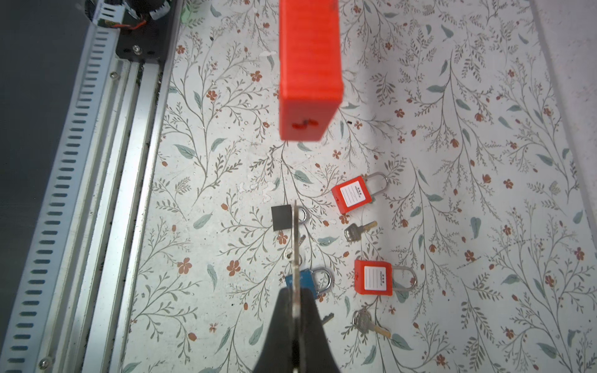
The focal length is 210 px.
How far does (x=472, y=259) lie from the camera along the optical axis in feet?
1.05

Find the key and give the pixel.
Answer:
(295, 226)

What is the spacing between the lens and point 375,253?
306 millimetres

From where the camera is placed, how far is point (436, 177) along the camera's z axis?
13.43 inches

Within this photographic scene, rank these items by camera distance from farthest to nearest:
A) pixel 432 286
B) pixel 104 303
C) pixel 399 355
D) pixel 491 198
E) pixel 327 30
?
pixel 491 198, pixel 432 286, pixel 399 355, pixel 104 303, pixel 327 30

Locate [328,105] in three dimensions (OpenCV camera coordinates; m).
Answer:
(0.010, -0.022, 0.067)

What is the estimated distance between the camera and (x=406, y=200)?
12.91 inches

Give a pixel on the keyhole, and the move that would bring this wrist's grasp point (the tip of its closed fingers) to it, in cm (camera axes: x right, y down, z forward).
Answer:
(304,123), offset (0.4, -7.0, -1.7)

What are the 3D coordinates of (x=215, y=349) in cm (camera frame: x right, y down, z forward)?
(-10.1, 19.8, 26.0)

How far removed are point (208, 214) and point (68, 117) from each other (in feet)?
0.79

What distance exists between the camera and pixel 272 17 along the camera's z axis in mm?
375

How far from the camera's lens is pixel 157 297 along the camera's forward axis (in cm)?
26.6

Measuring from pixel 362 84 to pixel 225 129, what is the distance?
0.796 feet

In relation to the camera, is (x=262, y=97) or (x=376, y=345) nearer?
(x=376, y=345)

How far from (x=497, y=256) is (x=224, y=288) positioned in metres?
0.41

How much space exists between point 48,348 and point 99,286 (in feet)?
0.23

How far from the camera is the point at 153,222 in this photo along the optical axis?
0.28m

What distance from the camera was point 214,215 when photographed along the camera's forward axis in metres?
0.29

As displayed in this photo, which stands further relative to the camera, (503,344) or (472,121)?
(472,121)

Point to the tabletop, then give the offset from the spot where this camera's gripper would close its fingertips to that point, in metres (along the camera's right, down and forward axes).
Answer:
(226, 180), offset (-0.101, -0.049, 0.211)
